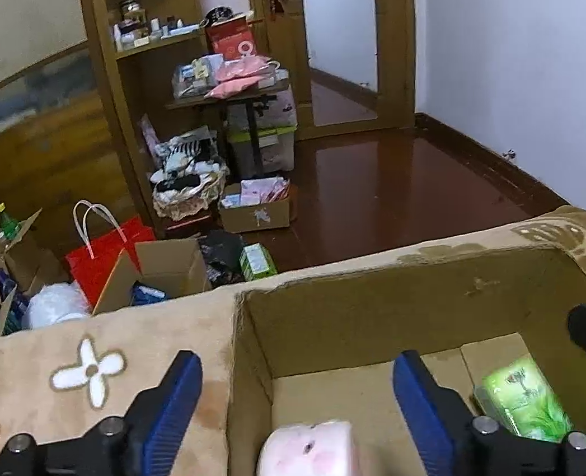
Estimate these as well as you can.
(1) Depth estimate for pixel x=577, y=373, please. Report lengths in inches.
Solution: Around 7.0 inches
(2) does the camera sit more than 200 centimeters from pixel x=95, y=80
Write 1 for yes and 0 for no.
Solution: 0
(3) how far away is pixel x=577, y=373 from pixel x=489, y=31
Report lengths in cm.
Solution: Around 162.1 centimeters
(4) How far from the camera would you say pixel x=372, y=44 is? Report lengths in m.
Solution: Around 1.691 meters
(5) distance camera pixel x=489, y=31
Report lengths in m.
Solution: Around 1.189 meters
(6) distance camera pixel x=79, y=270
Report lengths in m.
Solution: Around 0.691 meters
